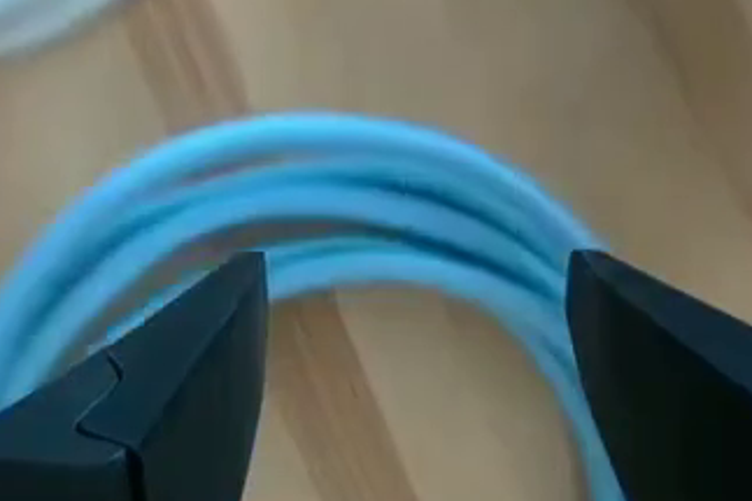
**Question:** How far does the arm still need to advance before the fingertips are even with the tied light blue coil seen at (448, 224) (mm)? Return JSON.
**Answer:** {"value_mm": 38}

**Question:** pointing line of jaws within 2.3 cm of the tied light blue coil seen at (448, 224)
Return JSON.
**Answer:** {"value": true}

